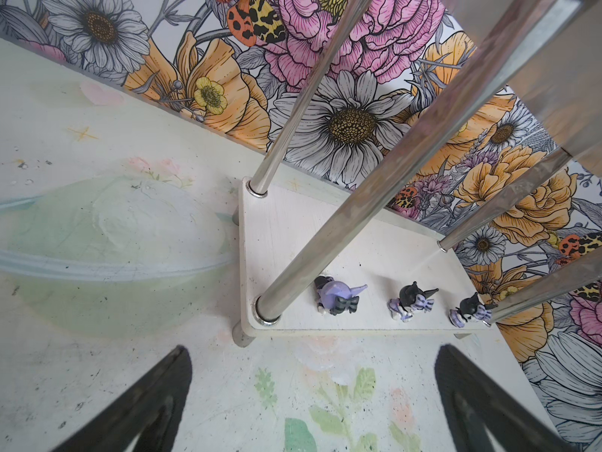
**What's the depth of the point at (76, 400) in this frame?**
Approx. 8.0 inches.

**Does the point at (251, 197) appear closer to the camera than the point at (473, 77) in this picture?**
No.

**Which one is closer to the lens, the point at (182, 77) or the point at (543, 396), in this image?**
The point at (182, 77).

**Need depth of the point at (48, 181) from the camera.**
Approx. 11.2 inches.

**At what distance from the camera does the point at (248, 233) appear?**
Approx. 11.7 inches.

